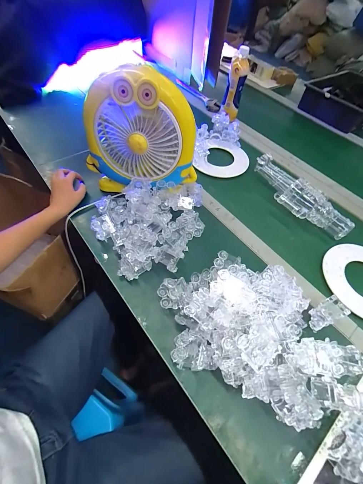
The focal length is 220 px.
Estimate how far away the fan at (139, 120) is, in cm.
51.8
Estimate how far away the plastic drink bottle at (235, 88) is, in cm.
78.4
